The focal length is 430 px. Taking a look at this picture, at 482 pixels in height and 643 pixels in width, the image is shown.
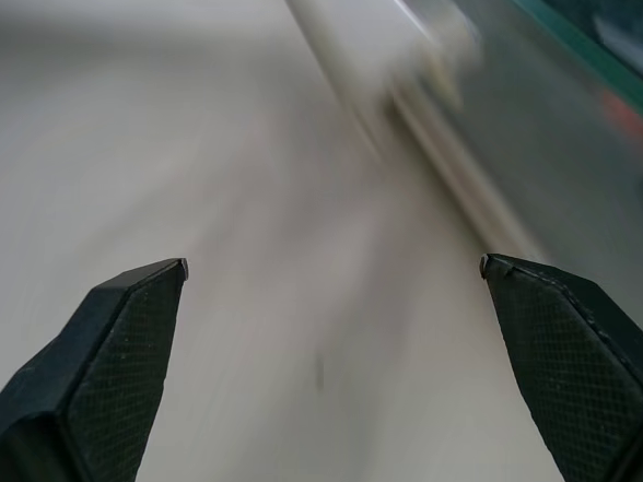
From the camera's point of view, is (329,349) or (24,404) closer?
(24,404)

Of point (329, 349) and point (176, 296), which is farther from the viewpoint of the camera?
point (329, 349)

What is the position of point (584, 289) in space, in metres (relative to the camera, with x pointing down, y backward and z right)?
(0.008, -0.073, 0.045)

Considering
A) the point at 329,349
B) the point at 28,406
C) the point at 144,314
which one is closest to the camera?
the point at 28,406

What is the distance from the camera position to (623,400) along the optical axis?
5.9 centimetres

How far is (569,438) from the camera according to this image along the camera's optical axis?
71 mm

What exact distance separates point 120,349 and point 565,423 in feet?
0.242

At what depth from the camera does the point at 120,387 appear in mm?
68

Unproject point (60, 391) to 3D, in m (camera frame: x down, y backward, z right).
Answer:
(0.020, -0.057, -0.035)

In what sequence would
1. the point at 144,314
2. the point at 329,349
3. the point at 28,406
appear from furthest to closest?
the point at 329,349, the point at 144,314, the point at 28,406

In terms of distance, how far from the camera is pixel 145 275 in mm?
82

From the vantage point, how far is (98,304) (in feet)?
0.234

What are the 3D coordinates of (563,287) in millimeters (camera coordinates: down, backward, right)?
(8, -73, 41)

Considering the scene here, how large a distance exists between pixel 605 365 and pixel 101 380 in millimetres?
73

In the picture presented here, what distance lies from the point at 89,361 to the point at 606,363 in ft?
0.245

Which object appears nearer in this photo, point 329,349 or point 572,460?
point 572,460

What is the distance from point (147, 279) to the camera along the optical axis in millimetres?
80

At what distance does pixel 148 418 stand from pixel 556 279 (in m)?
0.077

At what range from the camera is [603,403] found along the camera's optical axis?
2.49 inches

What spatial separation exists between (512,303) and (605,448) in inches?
1.28

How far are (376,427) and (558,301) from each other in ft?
0.366

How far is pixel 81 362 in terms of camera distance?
6.1 cm

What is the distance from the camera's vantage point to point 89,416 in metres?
0.059
